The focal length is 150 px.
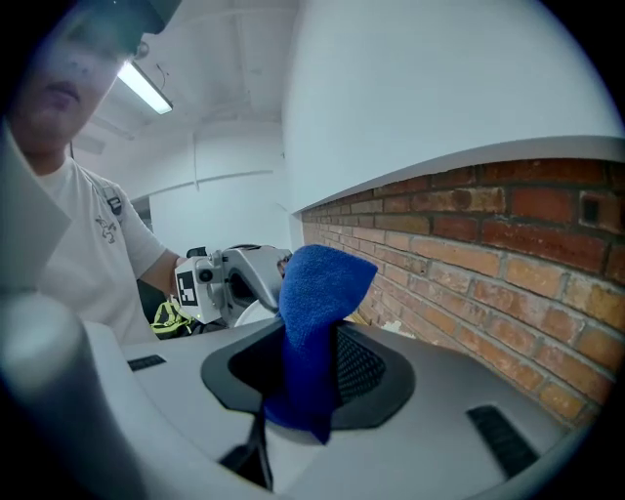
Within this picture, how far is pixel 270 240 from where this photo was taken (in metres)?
2.266

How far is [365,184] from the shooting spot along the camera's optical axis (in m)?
0.357

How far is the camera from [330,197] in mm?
634

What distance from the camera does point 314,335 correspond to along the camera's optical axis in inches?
3.39

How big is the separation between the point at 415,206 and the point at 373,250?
262mm

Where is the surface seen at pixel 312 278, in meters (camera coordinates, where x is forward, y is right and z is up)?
(0.099, 0.000, -0.020)

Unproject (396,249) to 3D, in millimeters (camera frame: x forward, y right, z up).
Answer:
(446, 277, -1)

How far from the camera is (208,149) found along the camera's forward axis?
1835mm

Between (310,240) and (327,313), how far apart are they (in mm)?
1735

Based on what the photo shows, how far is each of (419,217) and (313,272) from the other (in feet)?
1.271

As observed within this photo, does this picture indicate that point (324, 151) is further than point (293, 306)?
Yes

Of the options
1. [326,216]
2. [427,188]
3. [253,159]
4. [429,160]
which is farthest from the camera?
[253,159]

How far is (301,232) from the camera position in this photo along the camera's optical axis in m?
2.294

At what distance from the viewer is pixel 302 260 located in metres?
0.106

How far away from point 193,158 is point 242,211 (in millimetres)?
1279

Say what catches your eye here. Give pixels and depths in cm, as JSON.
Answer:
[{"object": "cloth", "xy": [318, 293], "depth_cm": 9.6}]

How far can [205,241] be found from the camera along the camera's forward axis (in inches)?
80.71

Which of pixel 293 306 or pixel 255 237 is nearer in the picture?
pixel 293 306
